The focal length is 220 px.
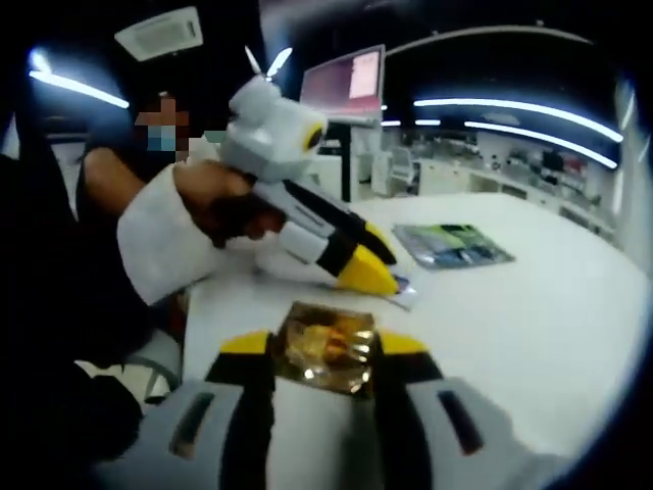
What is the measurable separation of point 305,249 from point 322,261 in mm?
16

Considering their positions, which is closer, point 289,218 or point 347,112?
point 289,218

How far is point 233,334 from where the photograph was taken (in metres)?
0.12

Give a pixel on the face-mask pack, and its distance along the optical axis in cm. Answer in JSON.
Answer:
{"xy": [454, 245], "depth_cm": 23.4}

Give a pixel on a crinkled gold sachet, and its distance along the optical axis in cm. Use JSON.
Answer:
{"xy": [327, 352], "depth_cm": 10.9}

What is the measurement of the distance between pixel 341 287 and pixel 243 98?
168 millimetres

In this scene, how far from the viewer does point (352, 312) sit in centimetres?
13.9

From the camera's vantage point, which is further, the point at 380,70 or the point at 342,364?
the point at 380,70

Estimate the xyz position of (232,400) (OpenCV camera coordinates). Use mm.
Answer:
(-31, 54, 53)

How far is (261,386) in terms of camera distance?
6.8cm

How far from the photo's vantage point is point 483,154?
3.57 m

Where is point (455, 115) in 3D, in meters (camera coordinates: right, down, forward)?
(2.954, -2.855, 3.525)

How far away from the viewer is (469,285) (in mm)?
164

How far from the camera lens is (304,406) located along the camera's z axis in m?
0.08

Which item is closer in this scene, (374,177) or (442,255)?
(442,255)

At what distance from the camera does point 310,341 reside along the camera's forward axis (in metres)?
0.12

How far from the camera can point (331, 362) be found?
103 mm

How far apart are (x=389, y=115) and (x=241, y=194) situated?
210.47 inches

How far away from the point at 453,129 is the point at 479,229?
5.05 meters
